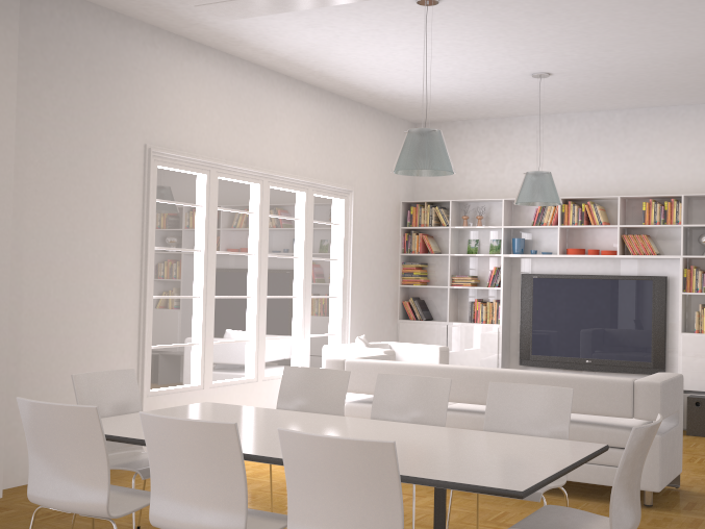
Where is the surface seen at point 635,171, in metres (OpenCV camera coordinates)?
(3.19, -1.05, 10.33)

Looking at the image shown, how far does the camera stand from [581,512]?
401cm

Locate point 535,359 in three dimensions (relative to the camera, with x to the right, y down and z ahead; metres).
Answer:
(2.12, 1.10, 10.66)

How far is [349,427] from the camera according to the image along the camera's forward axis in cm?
469

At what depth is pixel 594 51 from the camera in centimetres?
791

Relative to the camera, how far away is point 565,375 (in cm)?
641

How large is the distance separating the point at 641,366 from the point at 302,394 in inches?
221

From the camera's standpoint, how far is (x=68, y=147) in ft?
22.1

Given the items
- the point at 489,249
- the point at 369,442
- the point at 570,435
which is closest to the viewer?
the point at 369,442

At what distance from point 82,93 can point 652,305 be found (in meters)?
6.39

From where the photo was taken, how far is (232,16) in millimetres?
6547

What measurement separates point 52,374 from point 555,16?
179 inches

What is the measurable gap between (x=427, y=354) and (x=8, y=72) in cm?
498

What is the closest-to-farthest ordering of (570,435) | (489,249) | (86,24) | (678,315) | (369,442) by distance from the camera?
(369,442)
(570,435)
(86,24)
(678,315)
(489,249)

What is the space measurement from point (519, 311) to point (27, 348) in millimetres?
6114

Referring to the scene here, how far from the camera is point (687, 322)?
32.5 ft

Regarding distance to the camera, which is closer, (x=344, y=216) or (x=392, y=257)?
(x=344, y=216)

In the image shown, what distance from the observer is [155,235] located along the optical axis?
763 centimetres

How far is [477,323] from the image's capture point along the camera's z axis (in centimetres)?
1087

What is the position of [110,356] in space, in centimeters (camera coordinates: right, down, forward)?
(-186, 71, 714)

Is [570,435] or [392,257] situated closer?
[570,435]

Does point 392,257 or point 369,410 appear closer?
point 369,410

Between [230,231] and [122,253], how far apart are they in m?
1.45
